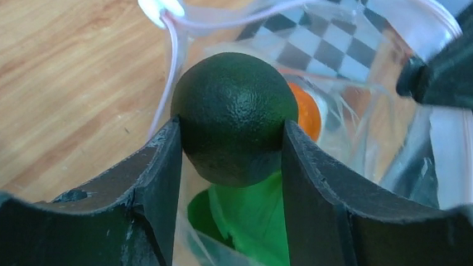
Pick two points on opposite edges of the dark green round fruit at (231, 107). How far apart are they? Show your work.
Physical size ≈ 5.4 cm
Endpoints: (206, 58), (266, 177)
Size in pixels = √((266 − 206)² + (177 − 58)²) = 133 px
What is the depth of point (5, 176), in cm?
30.2
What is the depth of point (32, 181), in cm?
30.6
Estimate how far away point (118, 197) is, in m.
0.07
